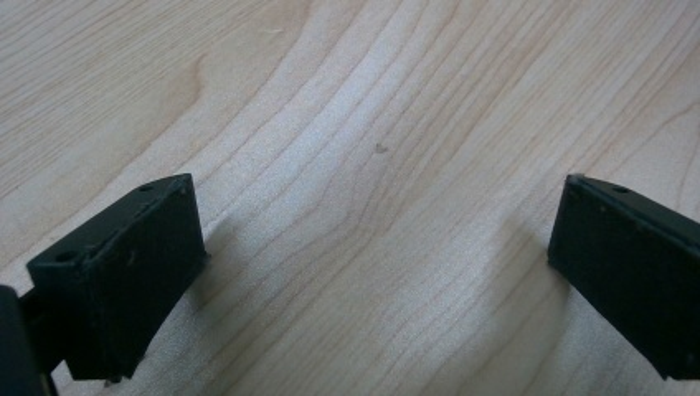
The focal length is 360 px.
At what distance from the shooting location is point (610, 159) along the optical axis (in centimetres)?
10.7

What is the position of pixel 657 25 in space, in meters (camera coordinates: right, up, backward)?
(0.110, 0.062, -0.127)

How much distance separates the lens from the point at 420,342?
0.290ft

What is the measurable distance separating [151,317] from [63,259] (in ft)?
0.06

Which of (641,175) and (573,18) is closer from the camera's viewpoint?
(641,175)

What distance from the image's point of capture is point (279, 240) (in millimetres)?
98

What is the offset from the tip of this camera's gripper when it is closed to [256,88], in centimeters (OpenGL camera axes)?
(-4.0, 3.8, -0.5)

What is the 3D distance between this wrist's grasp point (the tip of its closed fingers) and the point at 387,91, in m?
0.04

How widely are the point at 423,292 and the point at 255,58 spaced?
9.3 cm

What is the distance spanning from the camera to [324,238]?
0.10 meters

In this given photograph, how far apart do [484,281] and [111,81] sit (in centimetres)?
13.1

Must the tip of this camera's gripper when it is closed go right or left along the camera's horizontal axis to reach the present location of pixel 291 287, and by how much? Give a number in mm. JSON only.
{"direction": "left", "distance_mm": 25}

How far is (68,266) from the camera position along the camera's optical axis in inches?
2.02

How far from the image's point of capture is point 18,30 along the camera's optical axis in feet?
0.41

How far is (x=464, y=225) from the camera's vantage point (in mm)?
100

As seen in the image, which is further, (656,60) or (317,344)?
(656,60)

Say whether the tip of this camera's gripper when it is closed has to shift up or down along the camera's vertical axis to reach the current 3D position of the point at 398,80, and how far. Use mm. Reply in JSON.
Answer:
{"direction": "up", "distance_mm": 41}

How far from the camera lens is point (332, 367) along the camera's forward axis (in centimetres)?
8.6

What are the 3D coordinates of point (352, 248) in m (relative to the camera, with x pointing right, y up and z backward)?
(0.001, -0.013, -0.097)

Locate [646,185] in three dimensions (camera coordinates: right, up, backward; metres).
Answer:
(0.087, 0.004, -0.104)

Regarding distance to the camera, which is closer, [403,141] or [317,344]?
[317,344]

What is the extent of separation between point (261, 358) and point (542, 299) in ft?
0.24

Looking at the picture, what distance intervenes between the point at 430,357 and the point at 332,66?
9.2 cm

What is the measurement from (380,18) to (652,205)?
101 mm

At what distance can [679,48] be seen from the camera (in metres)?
0.12
